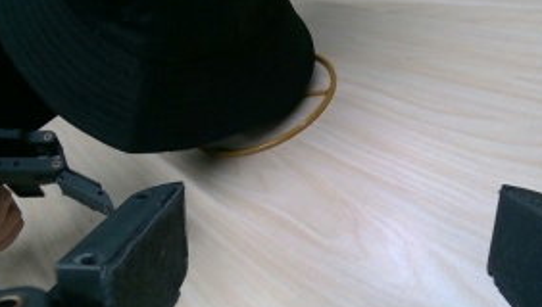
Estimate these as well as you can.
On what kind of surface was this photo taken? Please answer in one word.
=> Table
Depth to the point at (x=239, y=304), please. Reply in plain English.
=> In camera coordinates, the point at (x=239, y=304) has a depth of 10.6 in.
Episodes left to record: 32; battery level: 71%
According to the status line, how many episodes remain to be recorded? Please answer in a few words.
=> 32 episodes
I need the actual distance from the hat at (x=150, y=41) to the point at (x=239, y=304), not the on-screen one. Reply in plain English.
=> The distance from the hat at (x=150, y=41) to the point at (x=239, y=304) is 7.1 in.
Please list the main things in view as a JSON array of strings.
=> ["black hat", "curved yellowish-brown frame", "dark gripper jaws", "dark mechanical arm", "light wood-grain surface"]
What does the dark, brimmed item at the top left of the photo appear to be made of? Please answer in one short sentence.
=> It appears to be made of fabric.
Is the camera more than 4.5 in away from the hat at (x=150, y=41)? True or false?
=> true
